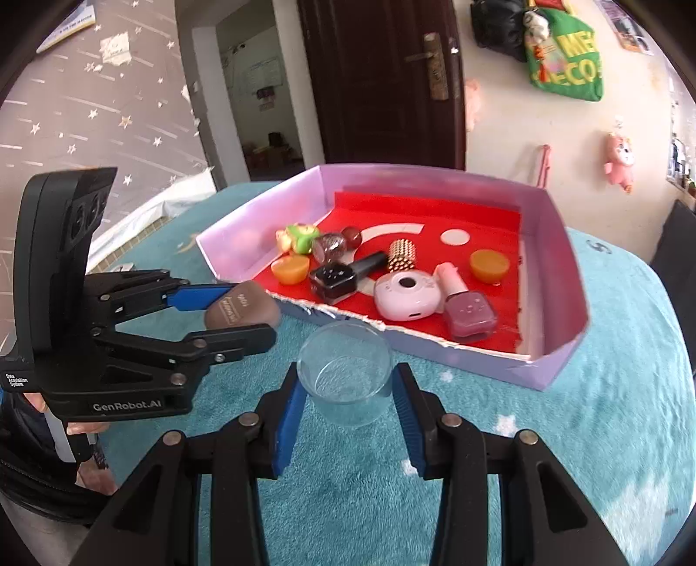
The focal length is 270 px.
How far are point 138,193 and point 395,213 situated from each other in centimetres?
67.9

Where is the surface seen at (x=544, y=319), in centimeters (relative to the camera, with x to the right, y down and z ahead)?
(15.7, 1.4, 17.2)

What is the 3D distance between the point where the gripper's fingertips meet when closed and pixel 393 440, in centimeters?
4.9

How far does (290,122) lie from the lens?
340.6cm

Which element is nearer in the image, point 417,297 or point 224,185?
point 417,297

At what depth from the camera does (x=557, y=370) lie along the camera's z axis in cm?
11.7

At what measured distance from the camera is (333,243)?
0.840 feet

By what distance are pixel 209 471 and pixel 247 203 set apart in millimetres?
267

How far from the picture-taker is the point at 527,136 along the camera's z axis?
29.77 inches

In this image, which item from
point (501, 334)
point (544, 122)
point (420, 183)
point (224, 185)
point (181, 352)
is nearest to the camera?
point (181, 352)

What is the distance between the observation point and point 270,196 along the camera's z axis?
0.29 m

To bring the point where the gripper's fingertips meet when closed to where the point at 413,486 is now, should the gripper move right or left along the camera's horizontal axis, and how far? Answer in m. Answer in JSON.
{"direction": "right", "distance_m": 0.033}

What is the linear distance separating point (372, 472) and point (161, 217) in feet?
2.60

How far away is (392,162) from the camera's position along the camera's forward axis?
98.1cm

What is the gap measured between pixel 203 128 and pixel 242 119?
284.2 cm

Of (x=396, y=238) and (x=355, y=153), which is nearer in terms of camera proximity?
(x=396, y=238)

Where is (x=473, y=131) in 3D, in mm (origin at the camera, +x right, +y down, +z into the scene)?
(534, -730, 878)

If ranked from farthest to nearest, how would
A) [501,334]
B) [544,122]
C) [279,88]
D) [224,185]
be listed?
1. [279,88]
2. [224,185]
3. [544,122]
4. [501,334]

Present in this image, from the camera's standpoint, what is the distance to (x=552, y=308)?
0.517 feet

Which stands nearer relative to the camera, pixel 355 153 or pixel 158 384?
pixel 158 384

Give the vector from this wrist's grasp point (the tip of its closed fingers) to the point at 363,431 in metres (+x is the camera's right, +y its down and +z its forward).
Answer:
(0.008, 0.039, 0.013)

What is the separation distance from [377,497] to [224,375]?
0.14 metres

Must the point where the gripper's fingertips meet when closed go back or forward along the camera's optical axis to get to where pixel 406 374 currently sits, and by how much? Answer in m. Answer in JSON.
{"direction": "back", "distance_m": 0.027}

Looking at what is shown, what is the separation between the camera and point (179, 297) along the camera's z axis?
153mm

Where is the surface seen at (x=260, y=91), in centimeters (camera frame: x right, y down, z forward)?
(-144.8, -344.1, 318.0)

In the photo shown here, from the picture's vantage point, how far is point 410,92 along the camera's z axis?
2.303 feet

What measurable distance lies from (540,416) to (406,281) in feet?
0.45
